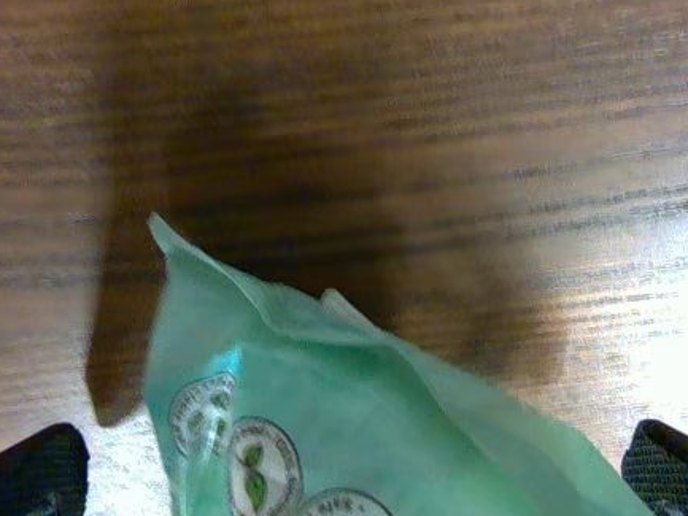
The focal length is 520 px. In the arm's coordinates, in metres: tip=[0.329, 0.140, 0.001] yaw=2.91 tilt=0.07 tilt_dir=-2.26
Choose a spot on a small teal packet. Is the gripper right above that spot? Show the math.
Small teal packet: at (347, 450)
Where the gripper would land: (367, 408)
Gap right in the picture ≈ -0.003 m
Gap up in the picture ≈ 0.019 m (measured in the arm's xy plane; from this camera angle, the point appears below the landing spot)
Picture right, in the arm's axes = (cos(yaw), sin(yaw)) = (cos(2.91), sin(2.91)) = (-0.973, 0.230)
Picture up, in the arm's axes = (-sin(yaw), cos(yaw)) = (-0.230, -0.973)
Move = gap right * picture right + gap up * picture up = -0.003 * (-0.973, 0.230) + 0.019 * (-0.230, -0.973) = (-0.001, -0.019) m
Goal = tip + move = (0.329, 0.140) + (-0.001, -0.019) = (0.328, 0.121) m
Distance to move = sqrt((-0.001)^2 + (-0.019)^2) = 0.019 m
Lined up (within 0.02 m)? 0.019 < 0.02, so yes
